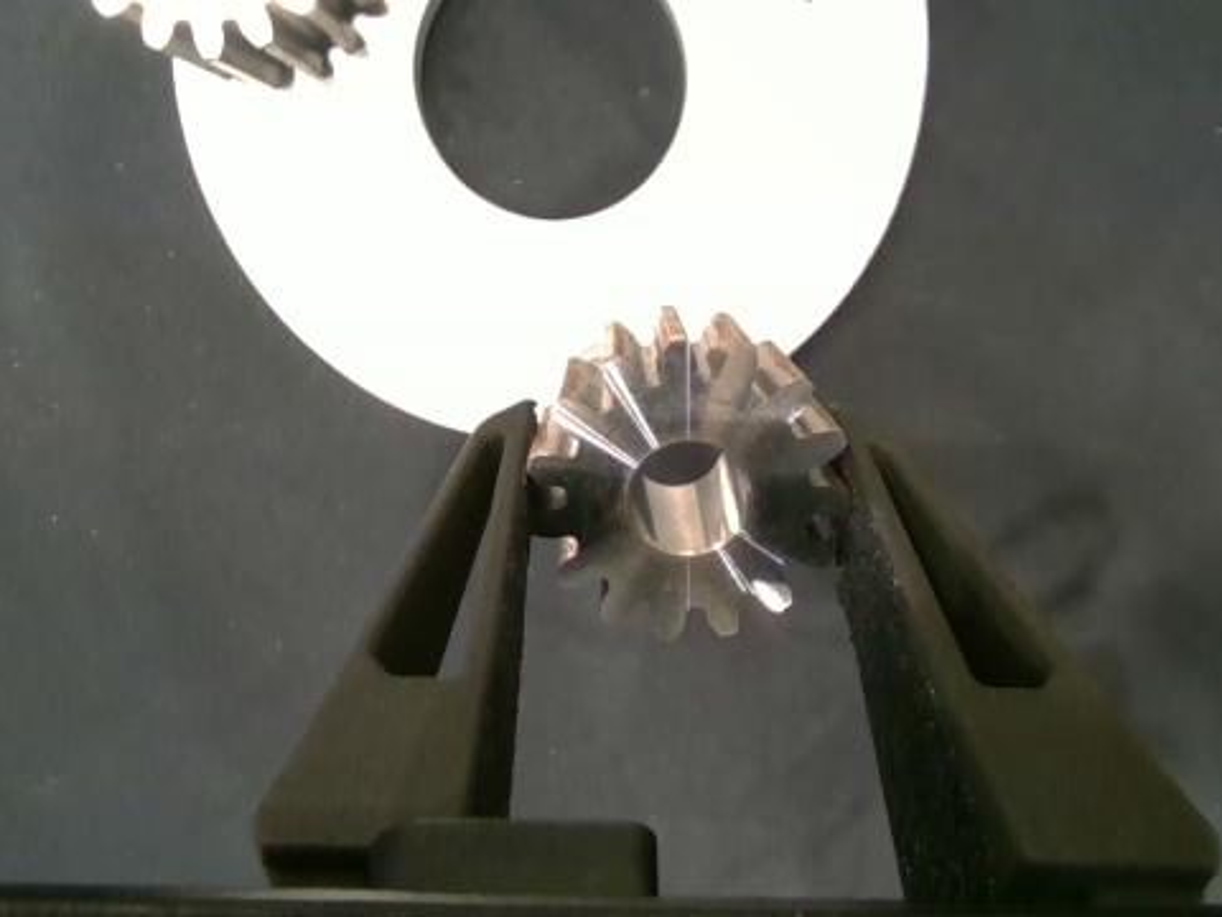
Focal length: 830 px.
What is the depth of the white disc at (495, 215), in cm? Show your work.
Real size ≈ 12.9 cm
Edge pixels: (215, 215), (889, 215)
Size in the image = 889 − 215 = 674 px
Distance from the camera = focal length × real size / size in the image = 830 × 12.9 / 674 = 15.9 cm
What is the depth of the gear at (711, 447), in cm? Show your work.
Real size ≈ 4.1 cm
Edge pixels: (584, 584), (791, 363)
Size in the image = √((791 − 584)² + (584 − 363)²) = 303 px
Distance from the camera = focal length × real size / size in the image = 830 × 4.1 / 303 = 11.2 cm
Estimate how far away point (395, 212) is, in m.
0.158
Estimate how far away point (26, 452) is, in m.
0.172
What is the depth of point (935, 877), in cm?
7.8
